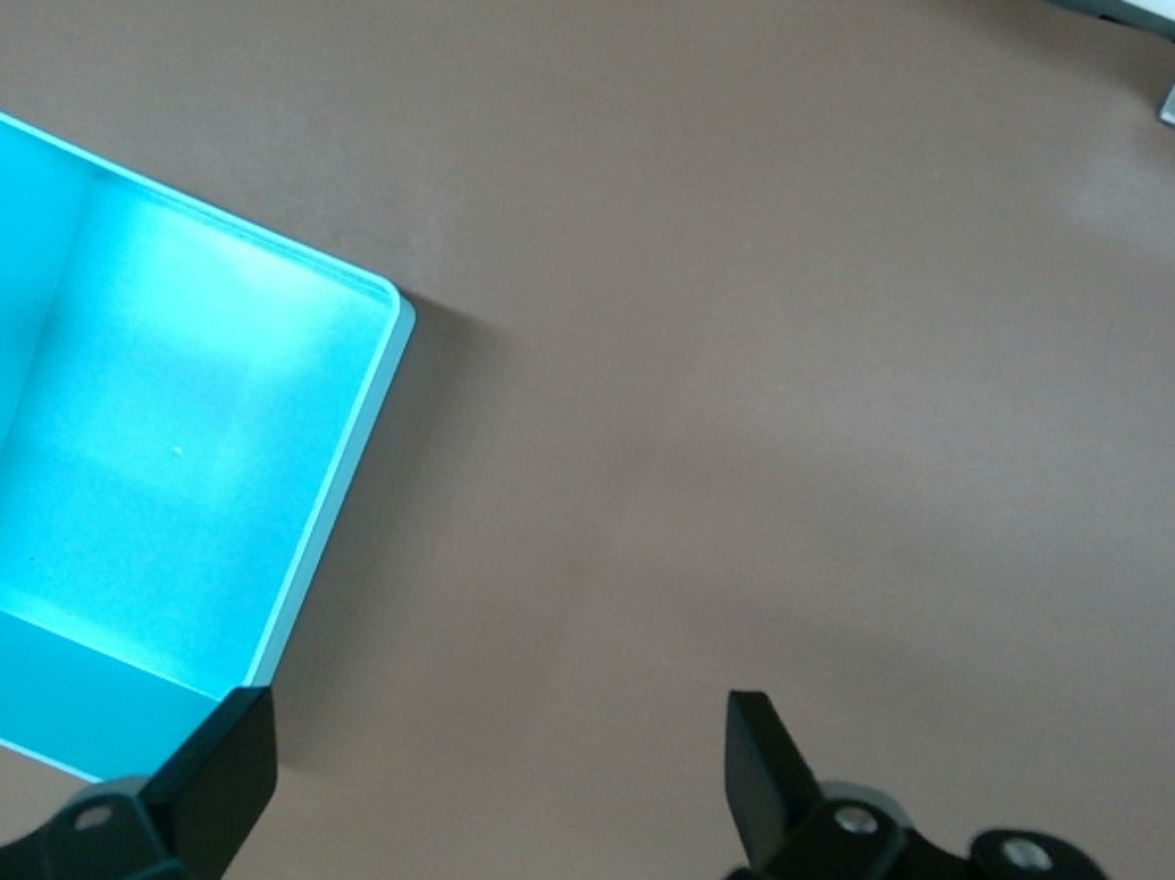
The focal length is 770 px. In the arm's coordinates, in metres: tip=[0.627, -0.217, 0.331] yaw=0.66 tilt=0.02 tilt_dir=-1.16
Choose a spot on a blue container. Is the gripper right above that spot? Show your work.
Blue container: at (149, 376)
Going straight down, the gripper lands at: (535, 486)
Gap right in the image ≈ -0.247 m
Gap up in the image ≈ 0.076 m
Image right, in the arm's axes = (cos(yaw), sin(yaw)) = (cos(0.66), sin(0.66)) = (0.790, 0.613)
Image up, in the arm's axes = (-sin(yaw), cos(yaw)) = (-0.613, 0.790)
Move = gap right × image right + gap up × image up = -0.247 × (0.790, 0.613) + 0.076 × (-0.613, 0.790) = (-0.242, -0.091) m
Goal = tip + move = (0.627, -0.217) + (-0.242, -0.091) = (0.385, -0.308) m
Distance to move = √((-0.242)² + (-0.091)²) = 0.259 m
Lined up (within 0.02 m)? 0.259 ≥ 0.02, so no
